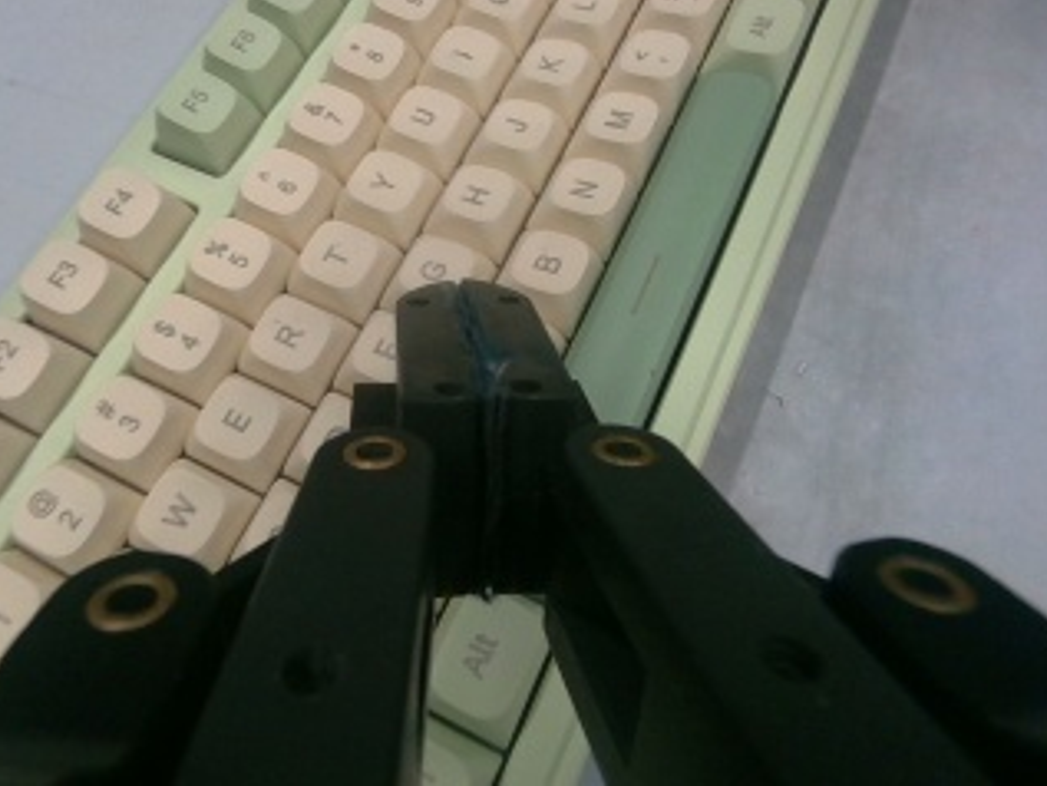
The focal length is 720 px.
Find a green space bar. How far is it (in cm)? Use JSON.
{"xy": [665, 255], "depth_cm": 13.4}
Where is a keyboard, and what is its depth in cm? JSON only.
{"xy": [549, 143], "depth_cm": 14.8}
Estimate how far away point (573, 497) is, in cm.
7.7
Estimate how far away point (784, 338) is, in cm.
15.4
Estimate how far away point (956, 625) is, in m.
0.057
